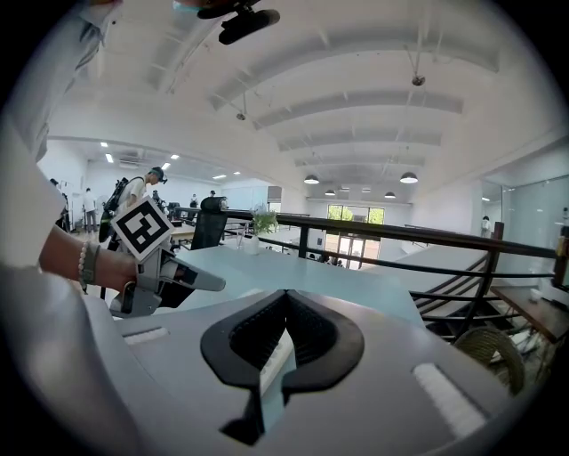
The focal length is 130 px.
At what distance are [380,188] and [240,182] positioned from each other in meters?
6.371

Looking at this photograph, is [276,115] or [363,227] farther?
[276,115]

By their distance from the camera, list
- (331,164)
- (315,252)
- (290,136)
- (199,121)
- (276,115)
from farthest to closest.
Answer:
(331,164), (290,136), (276,115), (199,121), (315,252)

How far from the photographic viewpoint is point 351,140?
12.405 feet

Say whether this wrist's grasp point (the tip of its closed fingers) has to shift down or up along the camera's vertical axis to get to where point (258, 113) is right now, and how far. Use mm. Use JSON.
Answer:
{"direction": "up", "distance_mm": 3160}

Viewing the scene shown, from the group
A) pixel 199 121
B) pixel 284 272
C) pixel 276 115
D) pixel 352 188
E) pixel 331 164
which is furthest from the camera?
pixel 352 188

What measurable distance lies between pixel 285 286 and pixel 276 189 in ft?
17.702

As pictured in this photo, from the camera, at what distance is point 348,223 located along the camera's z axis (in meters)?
0.821

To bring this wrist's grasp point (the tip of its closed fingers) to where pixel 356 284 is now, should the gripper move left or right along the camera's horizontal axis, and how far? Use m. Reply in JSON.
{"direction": "right", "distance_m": 0.331}

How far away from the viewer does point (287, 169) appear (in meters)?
5.727

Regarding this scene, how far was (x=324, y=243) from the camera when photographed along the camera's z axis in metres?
7.851

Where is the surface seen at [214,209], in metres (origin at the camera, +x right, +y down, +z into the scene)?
(-0.694, -0.136, 1.212)

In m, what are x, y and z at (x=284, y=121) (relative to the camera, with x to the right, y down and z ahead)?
(-0.031, -2.931, 3.309)

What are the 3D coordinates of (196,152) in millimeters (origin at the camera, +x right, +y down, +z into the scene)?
(-2294, -1827, 2846)

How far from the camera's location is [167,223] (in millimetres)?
146

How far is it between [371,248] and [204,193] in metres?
8.603

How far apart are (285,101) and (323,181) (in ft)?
13.904

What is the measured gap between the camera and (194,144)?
2726mm

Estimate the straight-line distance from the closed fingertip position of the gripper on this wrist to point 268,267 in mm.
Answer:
618

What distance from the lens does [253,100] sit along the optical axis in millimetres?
2551

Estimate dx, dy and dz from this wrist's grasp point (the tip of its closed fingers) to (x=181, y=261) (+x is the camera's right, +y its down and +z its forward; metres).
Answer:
(-0.143, 0.001, 0.055)

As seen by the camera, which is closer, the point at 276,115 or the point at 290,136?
the point at 276,115

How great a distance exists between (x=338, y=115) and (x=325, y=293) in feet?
14.111

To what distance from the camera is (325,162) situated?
5.338m

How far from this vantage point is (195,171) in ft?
16.281

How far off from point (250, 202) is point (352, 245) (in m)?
5.705
